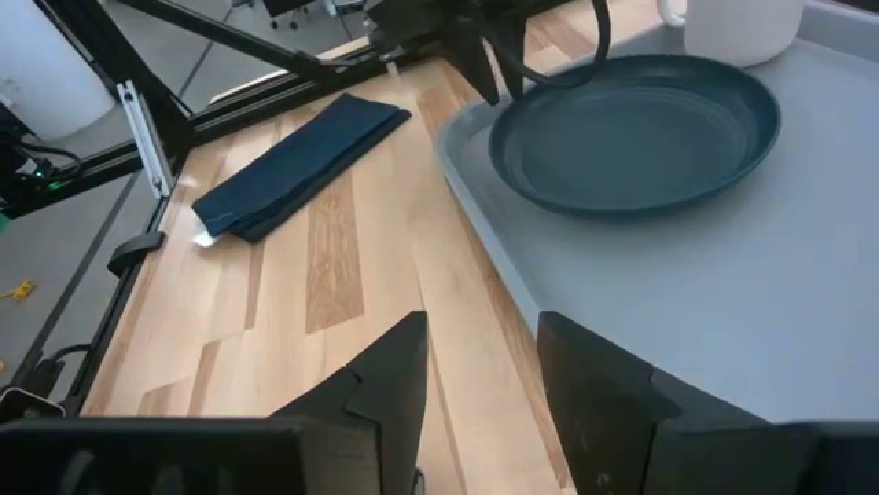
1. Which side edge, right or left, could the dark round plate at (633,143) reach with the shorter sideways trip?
Right.
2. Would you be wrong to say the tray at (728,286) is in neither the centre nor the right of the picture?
Yes.
